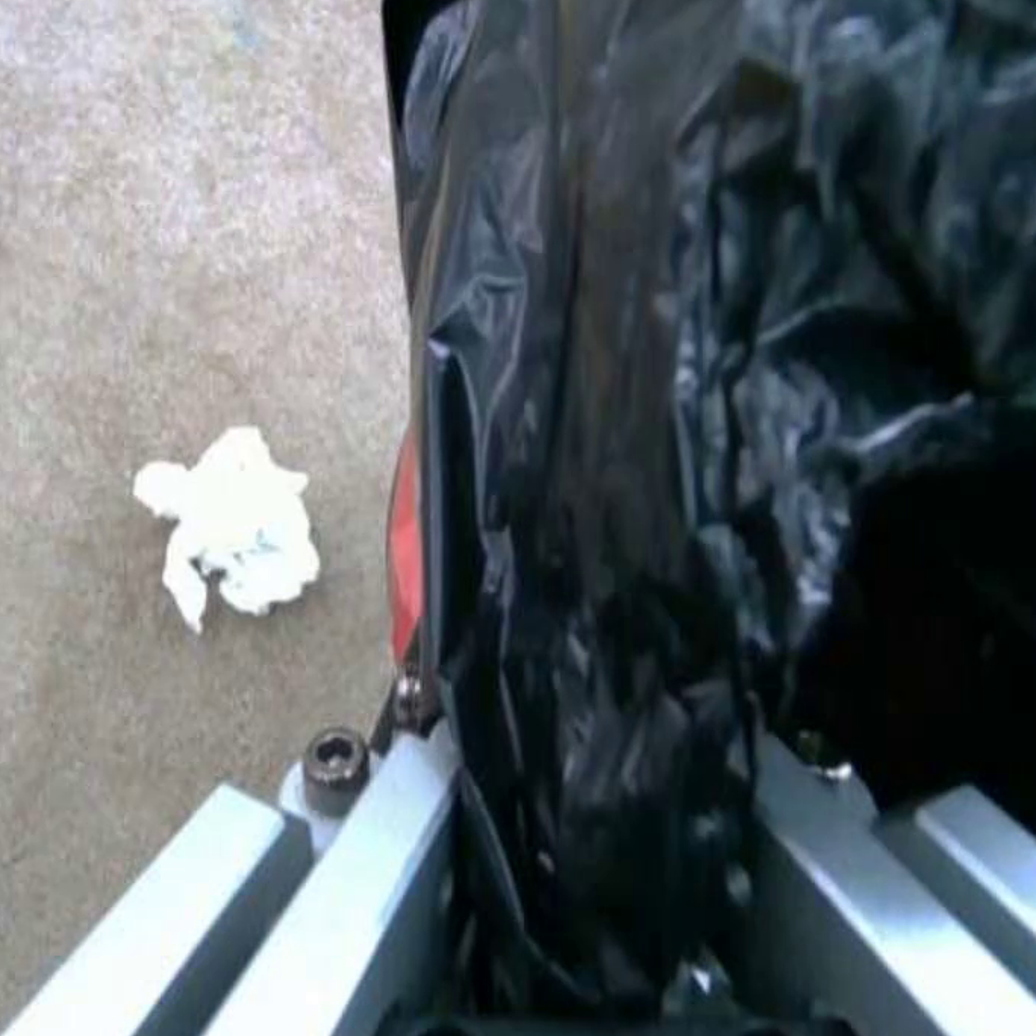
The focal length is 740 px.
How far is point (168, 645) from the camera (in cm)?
36.2
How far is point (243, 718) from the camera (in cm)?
36.4
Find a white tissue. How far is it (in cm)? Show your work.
Pixel: (237, 506)
Endpoints: (167, 548), (302, 502)
Size in the image = √((302 - 167)² + (548 - 502)²) = 143 px
Actual size ≈ 6.9 cm
Depth = focal length × actual size / size in the image = 740 × 6.9 / 143 = 35.7 cm
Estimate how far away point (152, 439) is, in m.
0.40
